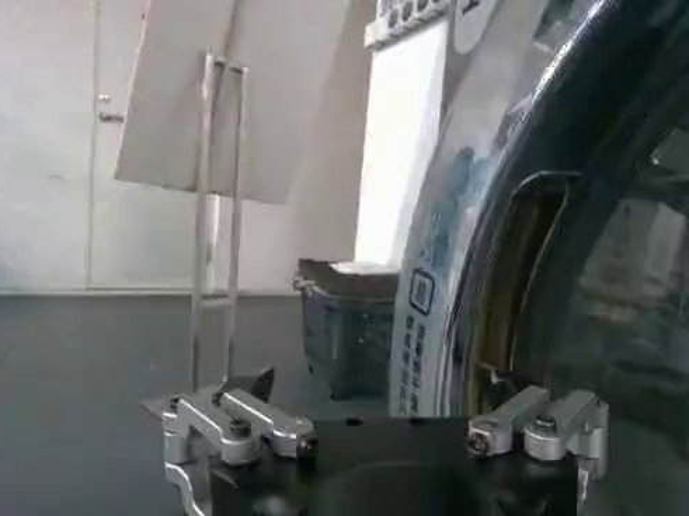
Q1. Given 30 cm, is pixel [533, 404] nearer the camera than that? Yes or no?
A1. Yes.

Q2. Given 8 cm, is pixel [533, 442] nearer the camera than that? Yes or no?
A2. No.

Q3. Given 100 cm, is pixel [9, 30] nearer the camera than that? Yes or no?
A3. No.

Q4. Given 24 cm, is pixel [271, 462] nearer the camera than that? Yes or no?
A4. Yes.

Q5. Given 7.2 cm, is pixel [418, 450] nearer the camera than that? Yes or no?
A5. No.

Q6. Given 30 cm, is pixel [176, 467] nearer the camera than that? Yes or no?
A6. Yes.

